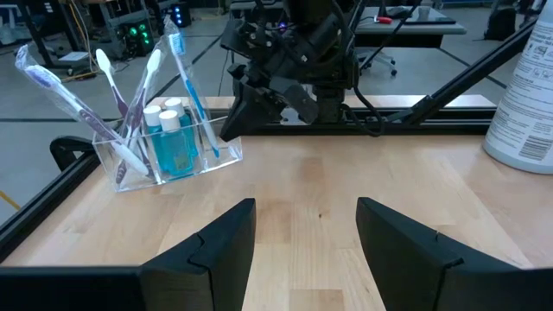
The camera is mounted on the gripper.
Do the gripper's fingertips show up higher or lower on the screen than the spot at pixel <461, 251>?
The gripper's fingertips are higher in the photo.

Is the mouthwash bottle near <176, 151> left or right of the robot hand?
Left for the mouthwash bottle near <176, 151>.

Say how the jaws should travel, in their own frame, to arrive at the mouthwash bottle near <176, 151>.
It's 152 mm to the left, 67 mm down and 267 mm forward.

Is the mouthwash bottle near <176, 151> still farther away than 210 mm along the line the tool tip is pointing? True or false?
true

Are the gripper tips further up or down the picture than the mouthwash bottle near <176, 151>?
In the picture, the gripper tips appear further down.

